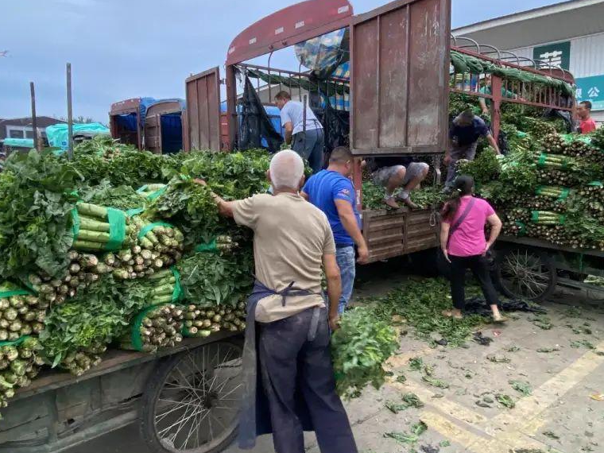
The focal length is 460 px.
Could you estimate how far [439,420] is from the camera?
3.71 meters

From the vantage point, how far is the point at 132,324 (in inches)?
108

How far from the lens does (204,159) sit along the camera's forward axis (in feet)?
11.3

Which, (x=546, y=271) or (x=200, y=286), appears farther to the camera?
(x=546, y=271)

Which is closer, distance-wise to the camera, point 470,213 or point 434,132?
point 434,132

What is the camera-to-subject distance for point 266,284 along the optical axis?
9.15 ft

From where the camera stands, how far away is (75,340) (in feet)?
7.95

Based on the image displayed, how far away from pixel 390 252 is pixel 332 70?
363cm

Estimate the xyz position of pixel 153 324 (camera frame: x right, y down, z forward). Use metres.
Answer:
(-0.86, 0.57, 2.74)

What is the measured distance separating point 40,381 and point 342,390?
5.53 ft

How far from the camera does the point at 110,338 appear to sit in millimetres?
2700

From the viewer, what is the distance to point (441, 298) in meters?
6.60

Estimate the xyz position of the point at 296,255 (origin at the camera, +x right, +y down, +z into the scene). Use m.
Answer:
(-0.03, 0.17, 2.72)

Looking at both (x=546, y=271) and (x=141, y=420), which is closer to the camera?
(x=141, y=420)

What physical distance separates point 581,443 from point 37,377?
3658 millimetres

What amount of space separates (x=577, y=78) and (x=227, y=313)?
65.2 feet

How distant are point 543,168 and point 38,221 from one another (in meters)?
5.99

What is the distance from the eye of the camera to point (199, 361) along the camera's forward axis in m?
3.36

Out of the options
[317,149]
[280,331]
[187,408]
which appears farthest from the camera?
[317,149]

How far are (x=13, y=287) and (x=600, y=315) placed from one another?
6.59m

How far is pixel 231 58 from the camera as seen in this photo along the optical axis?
7.72 meters

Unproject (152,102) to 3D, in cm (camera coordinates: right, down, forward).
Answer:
(-411, -342, 1258)

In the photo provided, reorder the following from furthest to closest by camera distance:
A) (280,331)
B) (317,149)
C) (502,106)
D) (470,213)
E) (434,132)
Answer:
(502,106) → (317,149) → (470,213) → (434,132) → (280,331)
